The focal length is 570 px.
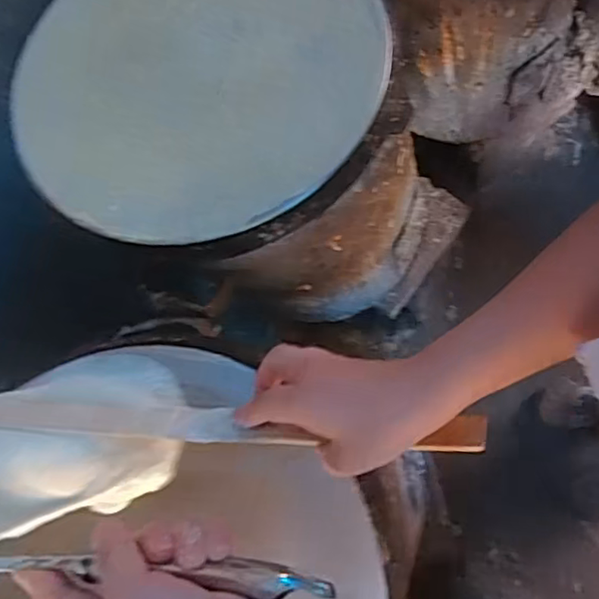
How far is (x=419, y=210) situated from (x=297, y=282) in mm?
210

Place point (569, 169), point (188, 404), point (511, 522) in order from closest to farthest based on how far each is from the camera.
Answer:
point (188, 404), point (511, 522), point (569, 169)

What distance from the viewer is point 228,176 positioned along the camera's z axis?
52.8cm

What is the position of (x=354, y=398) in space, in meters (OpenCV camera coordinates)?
(0.040, 0.060, 0.386)

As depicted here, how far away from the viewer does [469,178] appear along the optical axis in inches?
51.38

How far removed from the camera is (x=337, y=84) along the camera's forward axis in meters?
0.517

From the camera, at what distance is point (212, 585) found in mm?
360

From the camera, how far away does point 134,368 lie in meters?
0.508

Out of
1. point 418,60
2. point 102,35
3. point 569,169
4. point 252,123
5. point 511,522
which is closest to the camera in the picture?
point 252,123

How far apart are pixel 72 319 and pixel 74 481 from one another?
54.9 cm

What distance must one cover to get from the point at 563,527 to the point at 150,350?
3.240 feet

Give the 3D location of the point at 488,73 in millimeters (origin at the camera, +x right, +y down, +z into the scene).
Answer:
(285, -342, 779)

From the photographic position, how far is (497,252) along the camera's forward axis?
123.0 cm

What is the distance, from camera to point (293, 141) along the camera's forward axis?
51.9 cm

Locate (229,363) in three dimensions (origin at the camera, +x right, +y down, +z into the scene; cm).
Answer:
(-4.8, 4.4, 48.8)

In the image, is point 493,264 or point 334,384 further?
point 493,264

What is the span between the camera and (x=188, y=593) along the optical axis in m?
0.356

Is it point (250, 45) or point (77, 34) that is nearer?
point (250, 45)

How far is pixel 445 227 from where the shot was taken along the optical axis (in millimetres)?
971

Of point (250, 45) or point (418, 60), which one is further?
point (418, 60)

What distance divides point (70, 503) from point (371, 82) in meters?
0.407

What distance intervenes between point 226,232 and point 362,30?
0.233 metres

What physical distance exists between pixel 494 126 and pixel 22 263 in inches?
30.81
